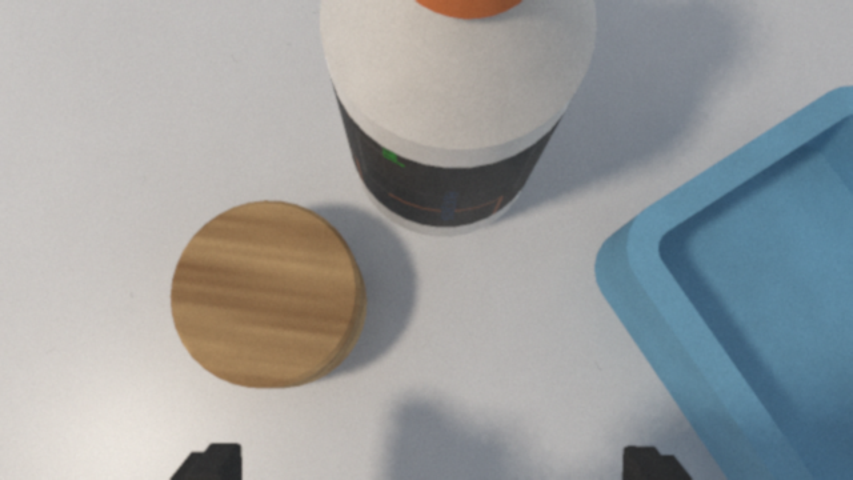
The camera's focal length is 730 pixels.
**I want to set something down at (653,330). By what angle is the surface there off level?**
90°

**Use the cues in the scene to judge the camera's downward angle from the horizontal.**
79°

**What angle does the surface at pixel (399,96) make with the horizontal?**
57°

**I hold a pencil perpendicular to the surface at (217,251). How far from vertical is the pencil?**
0°

